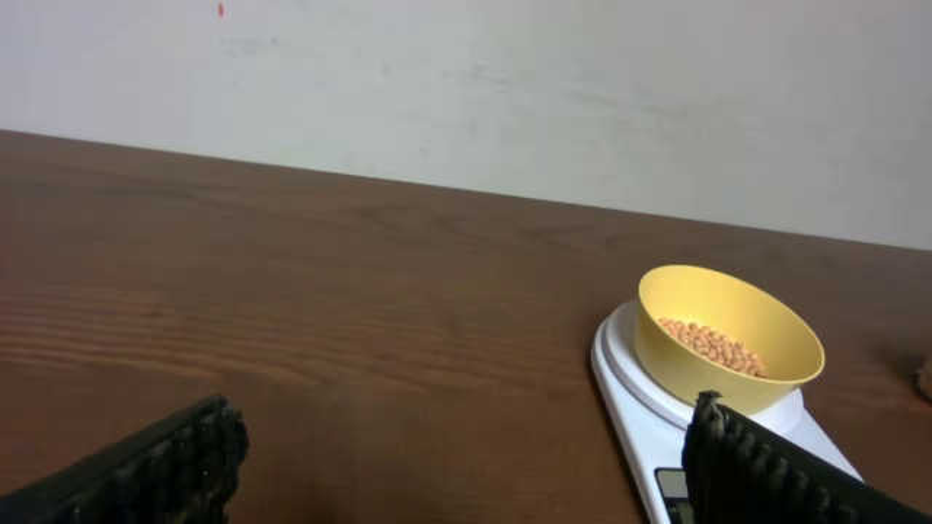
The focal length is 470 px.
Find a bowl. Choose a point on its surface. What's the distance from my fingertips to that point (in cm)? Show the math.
Where the fingertips would meet: at (465, 430), depth ~ 9.5 cm
Bowl: at (688, 293), depth ~ 36.3 cm
Ahead = object depth - fingertip depth = 36.3 - 9.5 = 26.8 cm
Right of the fingertips ~ 16.9 cm
Down from the fingertips ~ -1.0 cm
Distance = sqrt(ahead**2 + right**2 + down**2) = sqrt(26.8**2 + 16.9**2 + (-1.0)**2) = 31.7 cm
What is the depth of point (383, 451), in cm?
27.4
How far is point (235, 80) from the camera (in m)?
0.526
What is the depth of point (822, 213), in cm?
69.3
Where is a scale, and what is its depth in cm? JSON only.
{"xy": [651, 415], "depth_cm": 30.5}
